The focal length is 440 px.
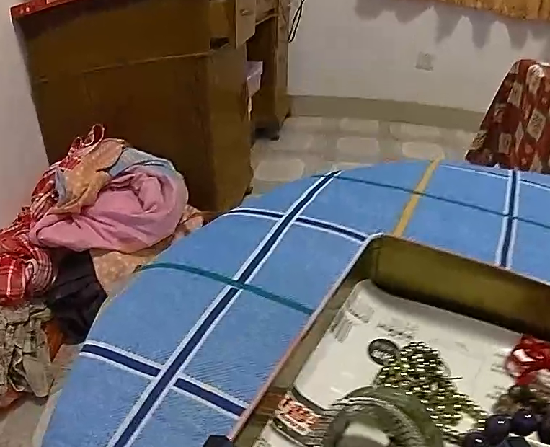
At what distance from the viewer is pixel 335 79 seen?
2160 millimetres

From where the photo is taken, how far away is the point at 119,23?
101.5 centimetres

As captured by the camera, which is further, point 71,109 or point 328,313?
point 71,109

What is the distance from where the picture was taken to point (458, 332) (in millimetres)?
229

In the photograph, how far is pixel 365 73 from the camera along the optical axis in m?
2.110

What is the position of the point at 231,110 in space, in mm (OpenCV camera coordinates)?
(-134, -333, 1276)

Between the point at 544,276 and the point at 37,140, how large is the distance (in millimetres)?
1339

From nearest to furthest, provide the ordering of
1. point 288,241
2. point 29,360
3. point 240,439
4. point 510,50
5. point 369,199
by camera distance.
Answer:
point 240,439 < point 288,241 < point 369,199 < point 29,360 < point 510,50

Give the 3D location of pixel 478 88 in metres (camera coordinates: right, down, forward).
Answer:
(0.968, -0.729, 2.006)

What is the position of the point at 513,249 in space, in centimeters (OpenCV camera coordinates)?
(17.2, 1.3, 29.1)

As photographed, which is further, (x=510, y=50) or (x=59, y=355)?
(x=510, y=50)

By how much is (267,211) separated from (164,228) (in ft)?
2.579

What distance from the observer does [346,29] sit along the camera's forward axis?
2003 mm

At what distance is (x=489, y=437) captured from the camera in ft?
0.523

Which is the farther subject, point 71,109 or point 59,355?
point 71,109

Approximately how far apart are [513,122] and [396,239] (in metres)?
1.172

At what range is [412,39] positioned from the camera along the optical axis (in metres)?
1.955

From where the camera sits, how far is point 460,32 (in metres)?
1.874

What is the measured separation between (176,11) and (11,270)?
2.303 ft

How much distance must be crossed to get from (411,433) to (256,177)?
1.572m

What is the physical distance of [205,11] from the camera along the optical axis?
982 mm

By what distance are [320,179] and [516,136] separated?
1040 millimetres

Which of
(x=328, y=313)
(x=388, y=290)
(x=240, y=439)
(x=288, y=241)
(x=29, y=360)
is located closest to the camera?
(x=240, y=439)
